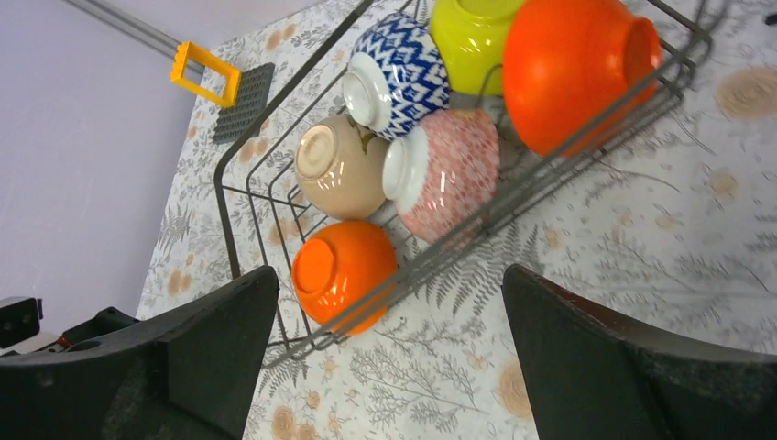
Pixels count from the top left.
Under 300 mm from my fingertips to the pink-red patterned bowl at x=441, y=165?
yes
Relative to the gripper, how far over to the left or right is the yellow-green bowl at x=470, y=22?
60 mm right
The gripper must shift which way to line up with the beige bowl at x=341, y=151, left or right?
left
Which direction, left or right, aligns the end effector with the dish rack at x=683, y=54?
right
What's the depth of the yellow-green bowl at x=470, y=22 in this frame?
298 mm
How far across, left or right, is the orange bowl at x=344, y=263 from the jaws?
42 mm left
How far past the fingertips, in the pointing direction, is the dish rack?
109 mm
